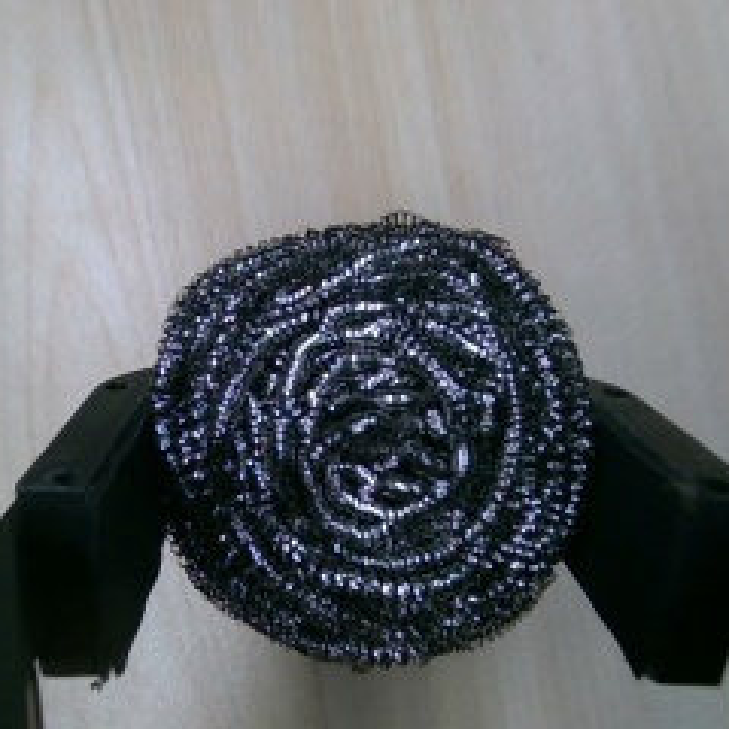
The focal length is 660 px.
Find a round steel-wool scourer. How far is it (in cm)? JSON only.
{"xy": [369, 384], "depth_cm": 6.5}
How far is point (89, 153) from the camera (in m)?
0.138
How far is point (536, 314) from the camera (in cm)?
6.8
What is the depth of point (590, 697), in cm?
12.1
